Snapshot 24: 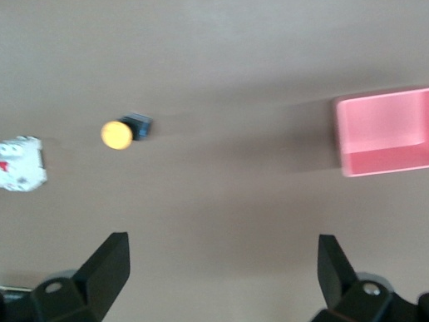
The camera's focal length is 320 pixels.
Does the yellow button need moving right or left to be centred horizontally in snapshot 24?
Right
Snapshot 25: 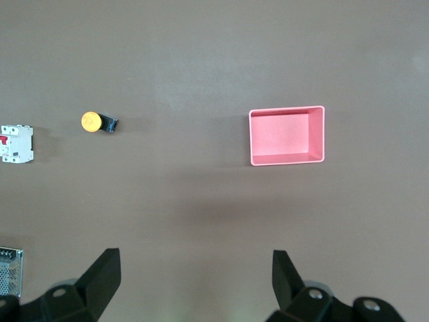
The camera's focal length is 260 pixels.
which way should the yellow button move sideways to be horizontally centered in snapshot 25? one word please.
Right
